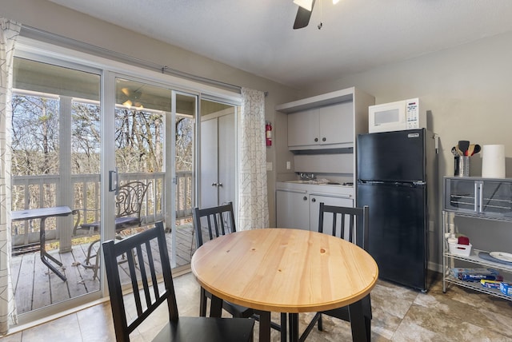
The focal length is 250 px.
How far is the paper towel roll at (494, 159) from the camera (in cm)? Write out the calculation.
Edges: (493, 144), (493, 178)
Actual span ~ 30.4 cm
Span in the image = 178 - 144 = 34 px
Distance = focal length * actual span / span in the image = 250 * 30.4 / 34 = 223.5 cm
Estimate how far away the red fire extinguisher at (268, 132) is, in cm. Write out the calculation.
Edges: (268, 121), (268, 147)
Actual span ~ 36.4 cm
Span in the image = 147 - 121 = 26 px
Distance = focal length * actual span / span in the image = 250 * 36.4 / 26 = 350.0 cm
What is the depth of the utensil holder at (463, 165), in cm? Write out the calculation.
Edges: (464, 155), (464, 176)
Actual span ~ 20.4 cm
Span in the image = 176 - 155 = 21 px
Distance = focal length * actual span / span in the image = 250 * 20.4 / 21 = 242.9 cm
